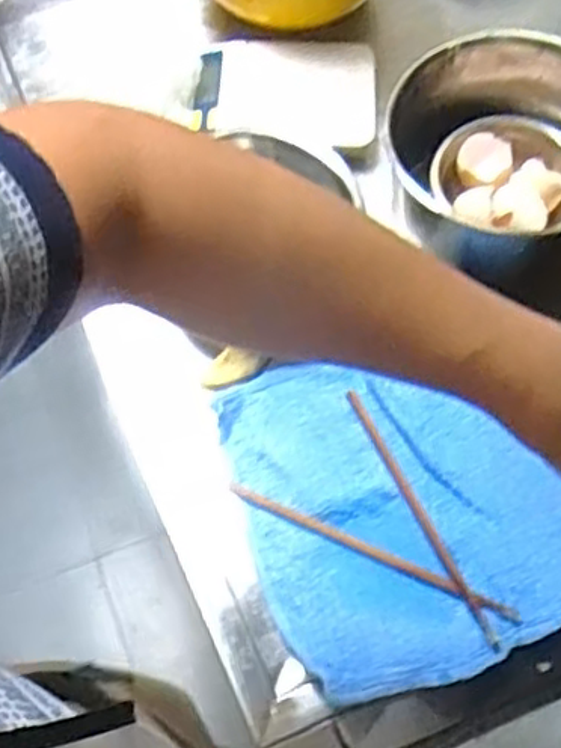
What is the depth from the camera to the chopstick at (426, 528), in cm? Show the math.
Edge pixels: (348, 401), (498, 640)
Real size across the line of sight ≈ 20.9 cm
Size in the image = √((498 - 348)² + (640 - 401)²) = 282 px
Focal length ≈ 910 px
Depth = focal length × real size / size in the image = 910 × 20.9 / 282 = 67.4 cm
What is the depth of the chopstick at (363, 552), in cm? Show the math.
Edge pixels: (233, 491), (519, 618)
Real size across the line of sight ≈ 23.0 cm
Size in the image = √((519 - 233)² + (618 - 491)²) = 313 px
Depth = focal length × real size / size in the image = 910 × 23.0 / 313 = 66.9 cm
